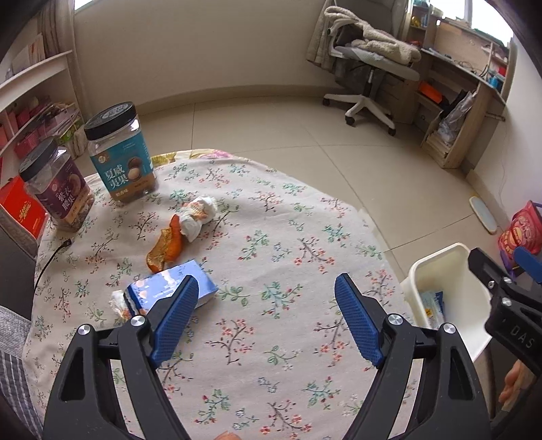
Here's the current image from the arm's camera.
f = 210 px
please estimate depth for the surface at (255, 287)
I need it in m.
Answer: Approx. 0.24 m.
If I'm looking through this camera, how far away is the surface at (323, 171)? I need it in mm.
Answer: Approx. 811 mm.
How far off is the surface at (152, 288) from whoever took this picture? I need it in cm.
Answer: Approx. 20 cm.
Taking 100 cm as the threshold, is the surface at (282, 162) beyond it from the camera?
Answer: No.
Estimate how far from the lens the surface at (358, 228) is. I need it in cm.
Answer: Approx. 30 cm.
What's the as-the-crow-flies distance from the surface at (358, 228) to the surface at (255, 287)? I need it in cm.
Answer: Approx. 18 cm.
